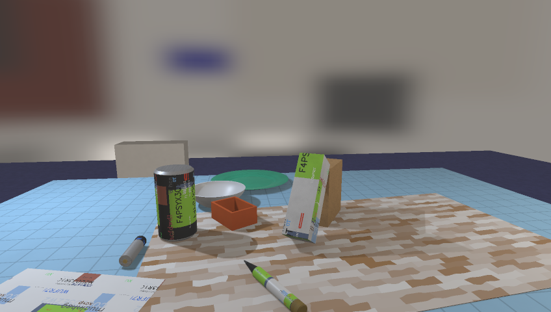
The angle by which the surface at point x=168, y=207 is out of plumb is 0°.
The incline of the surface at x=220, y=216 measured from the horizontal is 90°.
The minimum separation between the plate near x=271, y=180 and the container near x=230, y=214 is 4 inches.
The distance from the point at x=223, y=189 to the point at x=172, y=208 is 10 inches.
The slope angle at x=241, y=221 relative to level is 90°.
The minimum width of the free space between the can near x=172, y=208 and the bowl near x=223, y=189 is 3 inches.
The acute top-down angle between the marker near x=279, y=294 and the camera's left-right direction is 55°.
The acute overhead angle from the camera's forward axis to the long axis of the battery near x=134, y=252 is 5°.
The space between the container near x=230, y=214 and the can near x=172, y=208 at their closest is 2 inches.
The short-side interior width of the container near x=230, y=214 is 2 inches.
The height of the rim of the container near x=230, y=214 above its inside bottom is 1 inch.
